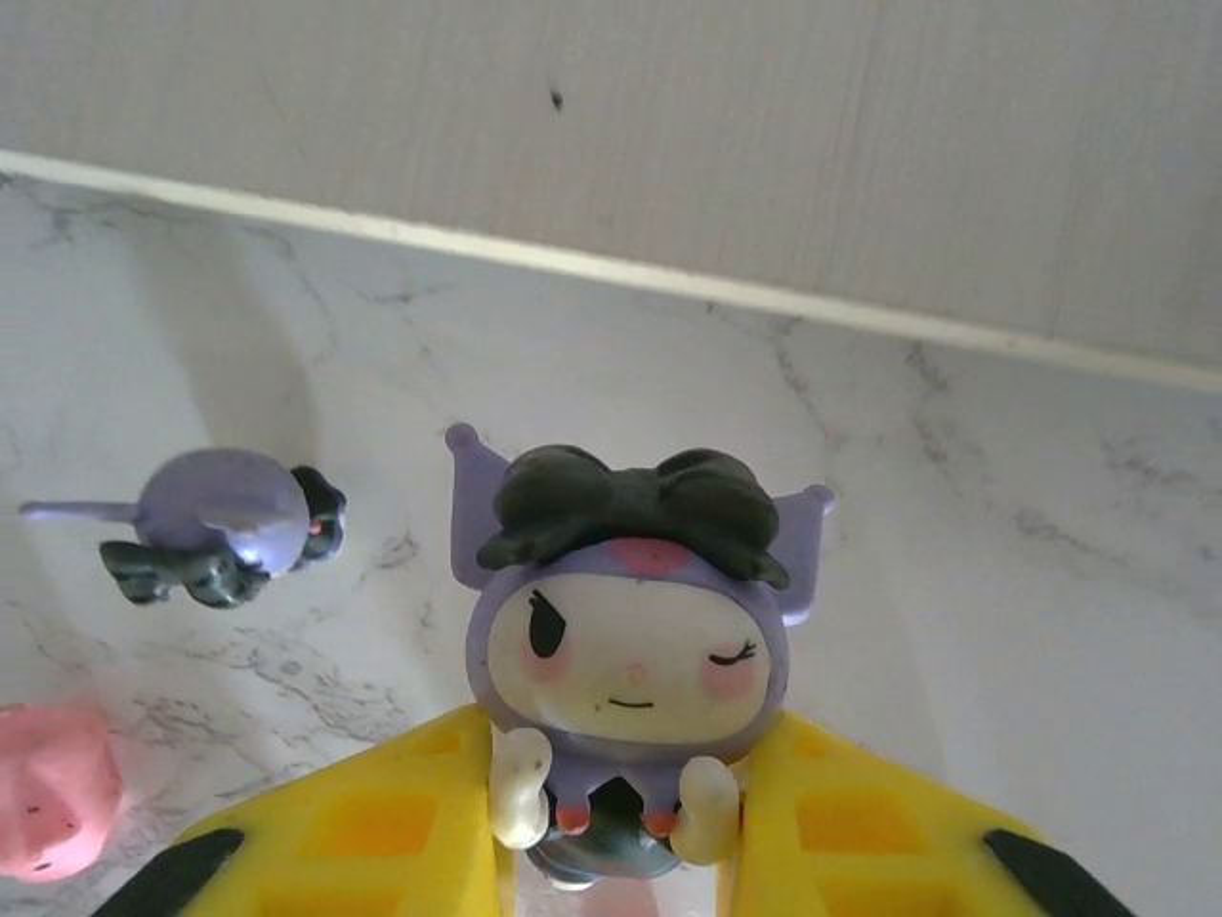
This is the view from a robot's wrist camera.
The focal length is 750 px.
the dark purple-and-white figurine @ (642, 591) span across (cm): 3.3
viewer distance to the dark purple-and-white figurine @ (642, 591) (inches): 2.9
